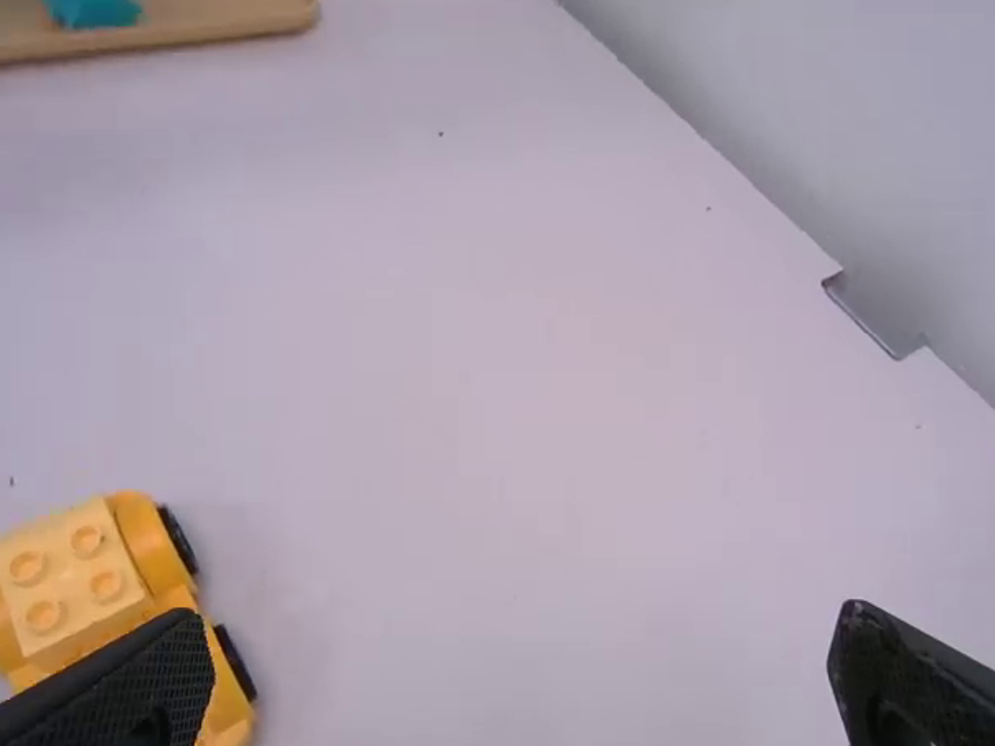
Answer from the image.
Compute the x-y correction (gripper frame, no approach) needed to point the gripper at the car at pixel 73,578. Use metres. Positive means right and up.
-0.129, -0.054
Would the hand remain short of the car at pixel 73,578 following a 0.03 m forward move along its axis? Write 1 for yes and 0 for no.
1
